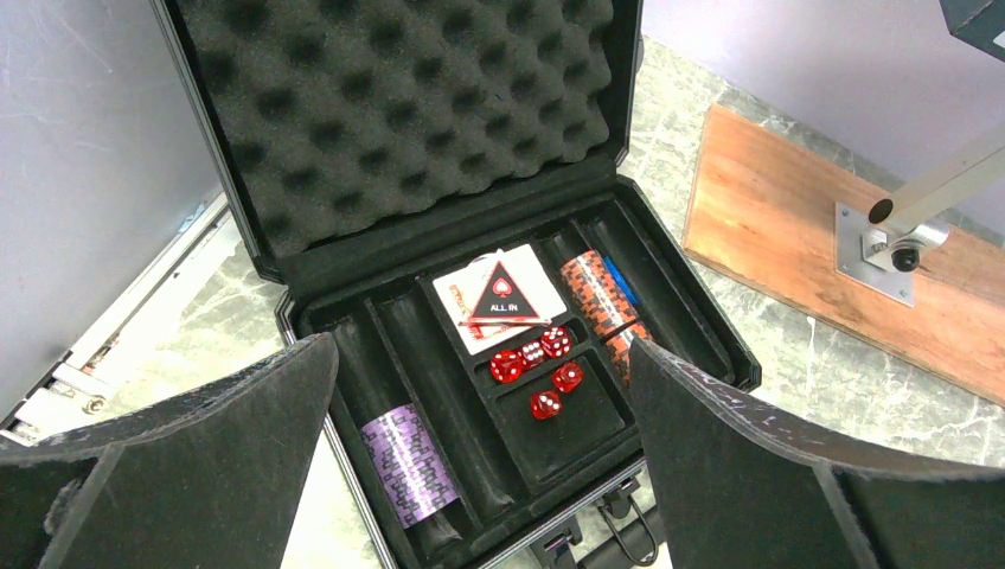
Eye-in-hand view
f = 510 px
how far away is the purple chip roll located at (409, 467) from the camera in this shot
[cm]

31.7 centimetres, roughly.

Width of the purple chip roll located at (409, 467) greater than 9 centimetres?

no

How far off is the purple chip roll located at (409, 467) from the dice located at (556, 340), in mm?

Somewhere around 149 millimetres.

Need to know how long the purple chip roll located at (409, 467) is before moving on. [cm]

About 6.7 centimetres, I think.

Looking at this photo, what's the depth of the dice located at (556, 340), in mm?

The camera is 401 millimetres from the dice located at (556, 340).

